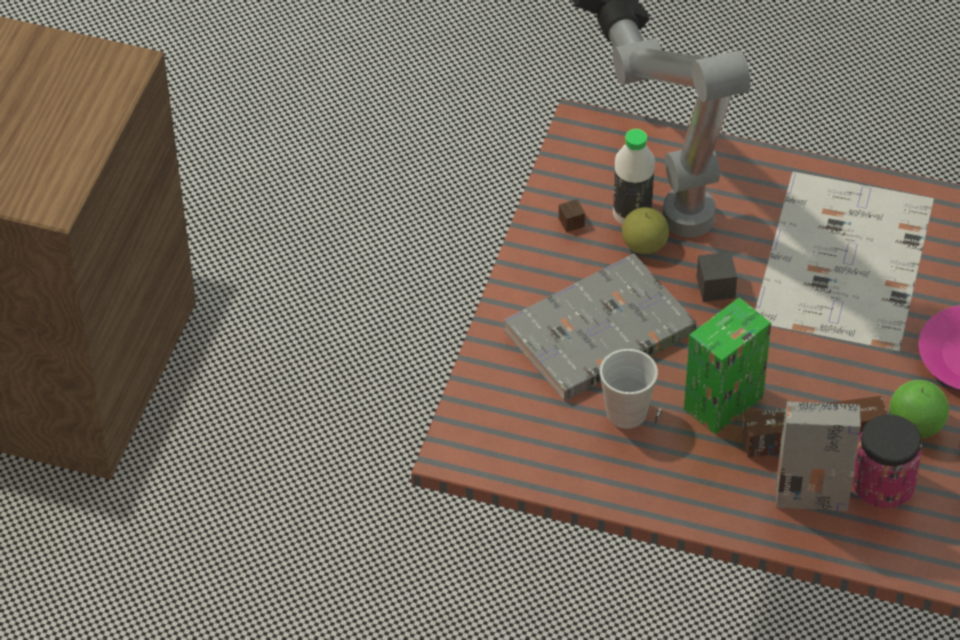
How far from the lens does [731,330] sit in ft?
12.71

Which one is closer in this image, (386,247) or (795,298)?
(795,298)

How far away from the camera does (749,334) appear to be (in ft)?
12.70

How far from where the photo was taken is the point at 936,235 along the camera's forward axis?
165.20 inches

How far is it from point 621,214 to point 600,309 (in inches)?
7.28

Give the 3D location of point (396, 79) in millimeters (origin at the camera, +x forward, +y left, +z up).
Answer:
(5616, 162, 466)

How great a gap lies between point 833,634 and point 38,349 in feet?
4.57

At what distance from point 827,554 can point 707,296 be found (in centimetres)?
45.9

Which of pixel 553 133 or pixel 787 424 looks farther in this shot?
pixel 553 133

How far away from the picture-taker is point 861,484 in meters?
3.87

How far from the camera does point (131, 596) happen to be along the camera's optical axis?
15.914 feet

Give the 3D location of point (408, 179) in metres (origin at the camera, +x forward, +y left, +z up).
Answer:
(5.449, 0.134, 0.264)

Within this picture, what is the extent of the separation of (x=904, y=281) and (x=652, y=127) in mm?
463

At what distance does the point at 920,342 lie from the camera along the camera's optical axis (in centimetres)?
404.3

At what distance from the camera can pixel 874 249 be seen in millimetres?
4180

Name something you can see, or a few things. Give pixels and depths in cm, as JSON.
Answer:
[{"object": "jar", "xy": [887, 461], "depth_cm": 380.7}, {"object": "box", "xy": [727, 365], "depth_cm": 386.3}]

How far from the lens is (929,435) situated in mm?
3932

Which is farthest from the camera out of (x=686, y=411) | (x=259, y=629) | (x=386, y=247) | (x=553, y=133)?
(x=386, y=247)
